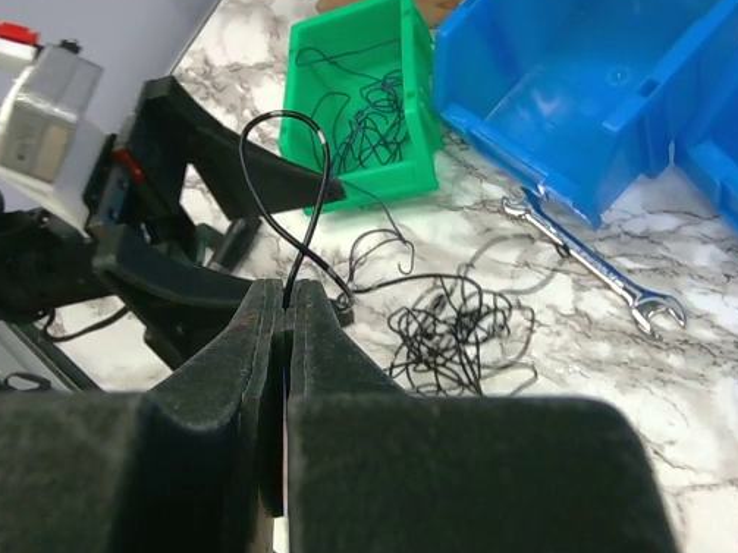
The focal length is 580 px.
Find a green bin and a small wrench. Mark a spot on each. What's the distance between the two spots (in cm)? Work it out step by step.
Green bin: at (358, 78), depth ≈ 57.5 cm
Small wrench: at (644, 302), depth ≈ 37.2 cm
Gap across the image ≈ 25.9 cm
Depth gap = 57.5 - 37.2 = 20.3 cm
Total distance = √(gap across the image² + depth gap²) = √(25.9² + 20.3²) = 32.9 cm
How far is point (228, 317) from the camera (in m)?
0.27
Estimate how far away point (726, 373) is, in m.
0.34
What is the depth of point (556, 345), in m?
0.39
